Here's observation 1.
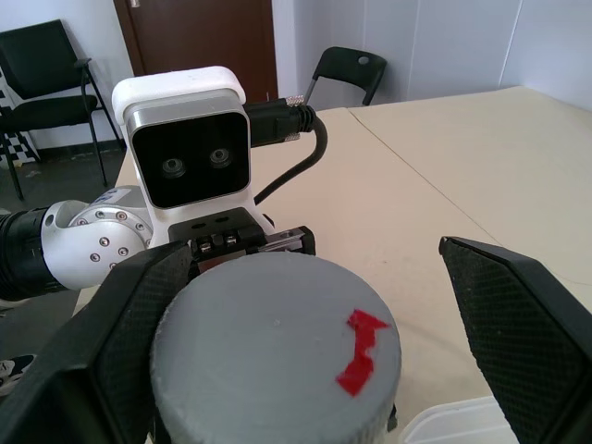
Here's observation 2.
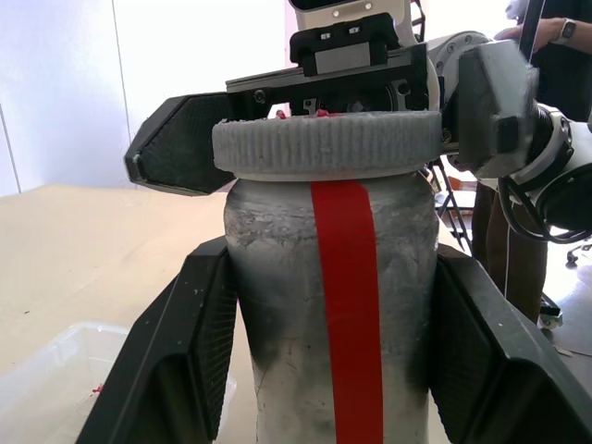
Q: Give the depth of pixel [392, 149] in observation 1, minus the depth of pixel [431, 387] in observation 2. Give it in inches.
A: 18.8 inches.
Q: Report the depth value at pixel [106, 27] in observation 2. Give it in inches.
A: 35.5 inches.
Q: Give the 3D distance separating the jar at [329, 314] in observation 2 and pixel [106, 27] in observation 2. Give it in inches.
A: 42.8 inches.
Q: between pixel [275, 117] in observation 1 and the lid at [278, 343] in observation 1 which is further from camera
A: Pixel [275, 117] in observation 1.
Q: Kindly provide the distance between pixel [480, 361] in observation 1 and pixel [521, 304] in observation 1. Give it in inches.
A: 0.8 inches.
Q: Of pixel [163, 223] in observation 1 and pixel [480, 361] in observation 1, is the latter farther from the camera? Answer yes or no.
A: No.
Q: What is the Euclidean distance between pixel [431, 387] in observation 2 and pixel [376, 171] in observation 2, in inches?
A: 2.0 inches.
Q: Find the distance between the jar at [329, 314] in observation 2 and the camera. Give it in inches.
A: 2.8 inches.
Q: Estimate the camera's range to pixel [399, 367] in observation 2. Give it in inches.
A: 2.9 inches.
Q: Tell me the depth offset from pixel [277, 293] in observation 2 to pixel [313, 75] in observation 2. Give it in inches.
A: 1.9 inches.
